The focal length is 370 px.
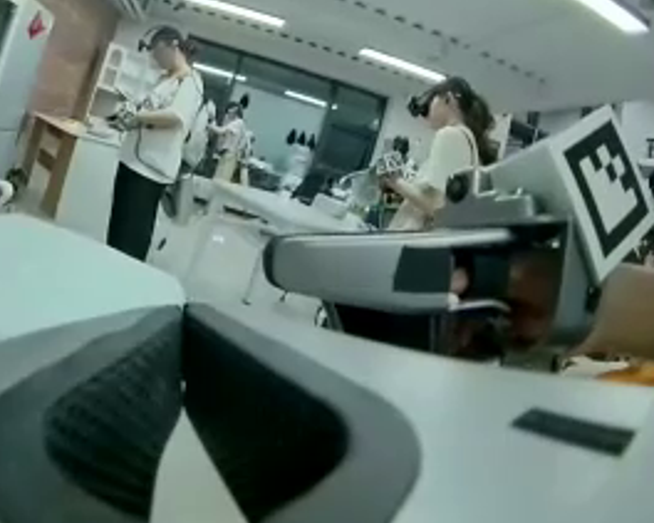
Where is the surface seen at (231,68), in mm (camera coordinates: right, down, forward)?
(-1099, -2416, 4231)

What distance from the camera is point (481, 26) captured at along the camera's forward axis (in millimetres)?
3472

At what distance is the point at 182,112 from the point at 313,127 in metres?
3.225

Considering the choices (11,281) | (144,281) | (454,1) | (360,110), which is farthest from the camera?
(360,110)

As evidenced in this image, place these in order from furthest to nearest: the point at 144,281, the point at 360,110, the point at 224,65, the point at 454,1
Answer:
the point at 360,110 → the point at 224,65 → the point at 454,1 → the point at 144,281

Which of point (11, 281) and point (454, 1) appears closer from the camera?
point (11, 281)

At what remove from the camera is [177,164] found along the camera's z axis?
1.873m

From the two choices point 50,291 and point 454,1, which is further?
point 454,1

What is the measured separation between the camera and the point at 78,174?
2420 millimetres

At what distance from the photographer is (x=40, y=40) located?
5.035 ft

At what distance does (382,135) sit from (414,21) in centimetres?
175.7

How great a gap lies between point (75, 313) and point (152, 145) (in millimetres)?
1484

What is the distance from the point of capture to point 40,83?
8.733 feet

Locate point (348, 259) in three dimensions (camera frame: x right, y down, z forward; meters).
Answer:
(0.009, -0.001, 0.163)

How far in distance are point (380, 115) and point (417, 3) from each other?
1859mm

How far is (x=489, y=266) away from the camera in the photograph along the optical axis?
0.178 m

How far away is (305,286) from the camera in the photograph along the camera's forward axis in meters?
0.164

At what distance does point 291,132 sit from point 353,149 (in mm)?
883

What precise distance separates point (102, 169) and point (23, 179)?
109.3 centimetres

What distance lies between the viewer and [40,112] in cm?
293.9

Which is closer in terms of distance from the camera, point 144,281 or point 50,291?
point 50,291

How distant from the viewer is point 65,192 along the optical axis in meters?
2.404

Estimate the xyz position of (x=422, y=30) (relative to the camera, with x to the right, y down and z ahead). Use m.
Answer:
(1.259, -2.468, 3.910)
